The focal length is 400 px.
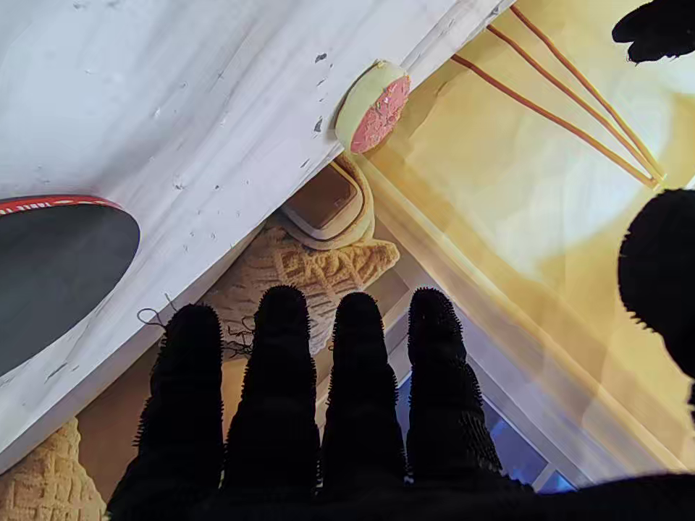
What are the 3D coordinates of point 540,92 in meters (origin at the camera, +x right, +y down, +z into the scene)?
(0.308, -0.269, 0.624)

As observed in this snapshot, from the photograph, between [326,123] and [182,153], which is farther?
[326,123]

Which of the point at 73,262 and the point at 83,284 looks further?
the point at 83,284

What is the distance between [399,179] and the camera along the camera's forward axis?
57.7 cm

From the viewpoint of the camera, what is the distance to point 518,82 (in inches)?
24.61

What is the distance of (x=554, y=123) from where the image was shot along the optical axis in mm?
612

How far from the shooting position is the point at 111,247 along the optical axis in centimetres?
22.9

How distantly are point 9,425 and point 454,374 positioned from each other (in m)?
0.396

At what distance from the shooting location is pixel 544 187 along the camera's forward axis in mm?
590

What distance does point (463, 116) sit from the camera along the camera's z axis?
23.86 inches

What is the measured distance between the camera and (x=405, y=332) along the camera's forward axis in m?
0.523

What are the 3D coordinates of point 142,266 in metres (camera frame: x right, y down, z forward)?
(-0.152, 0.005, 0.298)

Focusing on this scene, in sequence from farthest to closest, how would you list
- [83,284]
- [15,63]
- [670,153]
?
1. [670,153]
2. [83,284]
3. [15,63]

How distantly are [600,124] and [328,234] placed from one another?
18.51 inches

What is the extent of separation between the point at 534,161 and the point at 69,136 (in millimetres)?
600

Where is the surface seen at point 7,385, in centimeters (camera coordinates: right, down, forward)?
(-23.5, 8.6, 27.5)

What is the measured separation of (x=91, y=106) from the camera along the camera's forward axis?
0.154 meters

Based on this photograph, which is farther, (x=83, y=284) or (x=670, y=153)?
(x=670, y=153)

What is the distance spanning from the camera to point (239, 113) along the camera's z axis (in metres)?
0.240

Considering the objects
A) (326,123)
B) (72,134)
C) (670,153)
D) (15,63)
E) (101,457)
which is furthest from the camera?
(670,153)

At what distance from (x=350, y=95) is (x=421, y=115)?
291 millimetres

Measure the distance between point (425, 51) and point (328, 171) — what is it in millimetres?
203

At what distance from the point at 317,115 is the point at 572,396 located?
1.597 feet
